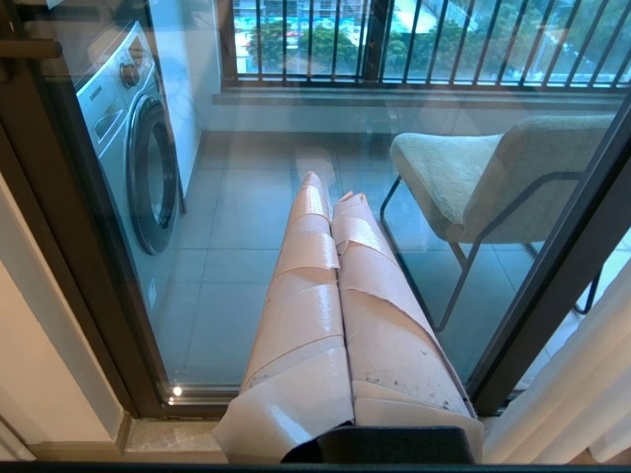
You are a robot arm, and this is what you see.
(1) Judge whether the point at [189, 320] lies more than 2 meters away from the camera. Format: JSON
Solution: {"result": false}
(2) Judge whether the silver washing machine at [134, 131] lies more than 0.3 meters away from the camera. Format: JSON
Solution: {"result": true}
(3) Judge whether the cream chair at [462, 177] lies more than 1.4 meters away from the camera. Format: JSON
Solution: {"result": false}
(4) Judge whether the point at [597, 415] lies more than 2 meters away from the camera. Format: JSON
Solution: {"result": false}
